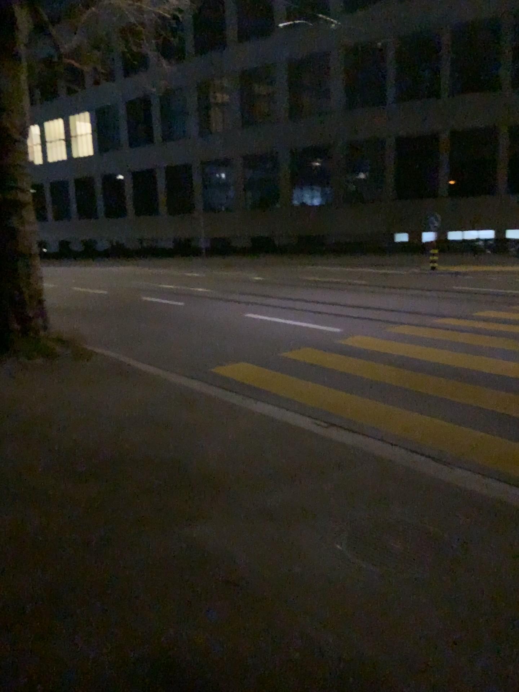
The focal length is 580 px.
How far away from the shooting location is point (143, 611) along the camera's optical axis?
2.49 meters

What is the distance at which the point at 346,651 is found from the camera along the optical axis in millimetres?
2199

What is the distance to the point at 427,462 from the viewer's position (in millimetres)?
4195

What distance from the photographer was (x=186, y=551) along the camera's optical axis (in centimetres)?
295

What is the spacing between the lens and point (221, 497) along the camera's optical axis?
11.9 ft

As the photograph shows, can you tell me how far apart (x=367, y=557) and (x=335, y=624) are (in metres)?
0.58

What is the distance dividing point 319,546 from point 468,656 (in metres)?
0.96

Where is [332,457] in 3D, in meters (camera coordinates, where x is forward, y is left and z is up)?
(4.34, -0.56, -0.89)

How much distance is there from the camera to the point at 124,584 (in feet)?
8.82

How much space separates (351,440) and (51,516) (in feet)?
7.81

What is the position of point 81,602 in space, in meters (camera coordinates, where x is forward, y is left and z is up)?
(2.56, 0.78, -1.17)

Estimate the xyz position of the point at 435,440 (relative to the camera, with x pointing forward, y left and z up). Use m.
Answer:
(4.58, -1.40, -0.81)

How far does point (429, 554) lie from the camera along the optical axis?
2908 millimetres

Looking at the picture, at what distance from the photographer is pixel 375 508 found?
3.45 m

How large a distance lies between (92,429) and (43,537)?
186cm

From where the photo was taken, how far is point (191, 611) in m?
2.47

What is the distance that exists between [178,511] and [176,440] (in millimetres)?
1318
